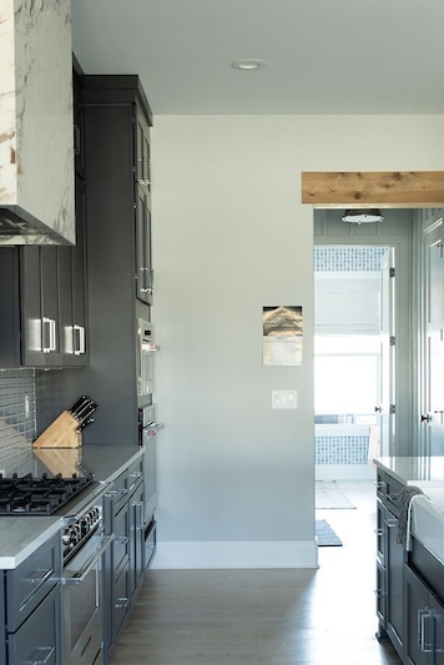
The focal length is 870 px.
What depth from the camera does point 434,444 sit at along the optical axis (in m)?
5.87

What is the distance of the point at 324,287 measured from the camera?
9663mm

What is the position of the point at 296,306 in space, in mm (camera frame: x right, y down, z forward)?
(490, -168, 5714)

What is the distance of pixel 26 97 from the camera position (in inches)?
107

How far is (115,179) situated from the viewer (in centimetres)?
493

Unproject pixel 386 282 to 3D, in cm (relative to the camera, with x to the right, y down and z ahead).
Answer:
(164, -49, 868)

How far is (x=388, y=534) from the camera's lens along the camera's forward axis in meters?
3.84

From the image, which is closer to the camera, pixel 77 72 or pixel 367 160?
pixel 77 72

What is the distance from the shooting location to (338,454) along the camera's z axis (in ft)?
31.6

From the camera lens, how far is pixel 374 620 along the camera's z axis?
4.41 metres

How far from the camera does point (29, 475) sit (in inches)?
132

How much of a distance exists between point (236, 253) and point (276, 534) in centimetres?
186

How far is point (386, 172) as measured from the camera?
224 inches

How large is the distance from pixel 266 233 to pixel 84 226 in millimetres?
1343

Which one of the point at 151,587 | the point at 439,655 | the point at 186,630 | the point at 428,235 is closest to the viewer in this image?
the point at 439,655

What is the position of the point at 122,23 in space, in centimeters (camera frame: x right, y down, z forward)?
(-47, -145, 424)

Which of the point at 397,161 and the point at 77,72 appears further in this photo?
the point at 397,161

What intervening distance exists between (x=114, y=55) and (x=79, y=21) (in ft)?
1.46

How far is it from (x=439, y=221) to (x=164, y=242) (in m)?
1.88

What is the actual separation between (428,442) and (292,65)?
2.77 meters

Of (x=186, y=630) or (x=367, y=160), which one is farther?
(x=367, y=160)

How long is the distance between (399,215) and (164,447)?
396cm

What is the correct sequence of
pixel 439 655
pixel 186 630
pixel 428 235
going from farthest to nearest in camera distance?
pixel 428 235 → pixel 186 630 → pixel 439 655
